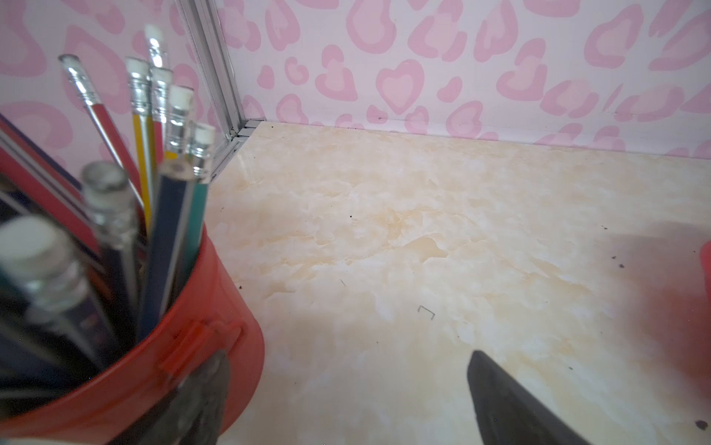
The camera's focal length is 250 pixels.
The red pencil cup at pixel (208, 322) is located 6.2 cm from the end effector's fingertips.
